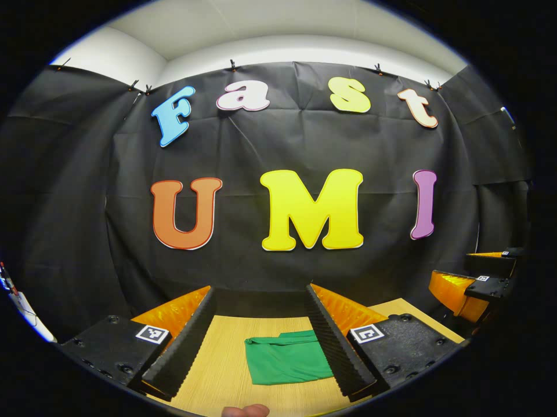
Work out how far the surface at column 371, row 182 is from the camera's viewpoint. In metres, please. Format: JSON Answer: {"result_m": 0.605}
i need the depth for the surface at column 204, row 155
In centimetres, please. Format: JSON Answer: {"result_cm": 65.7}
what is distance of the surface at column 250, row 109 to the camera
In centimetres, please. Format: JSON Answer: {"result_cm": 66.8}
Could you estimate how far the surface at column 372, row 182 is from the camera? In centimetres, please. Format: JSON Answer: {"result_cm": 60.4}
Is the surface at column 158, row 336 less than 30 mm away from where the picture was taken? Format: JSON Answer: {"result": false}
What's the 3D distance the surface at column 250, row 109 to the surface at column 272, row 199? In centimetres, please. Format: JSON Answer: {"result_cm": 44.9}
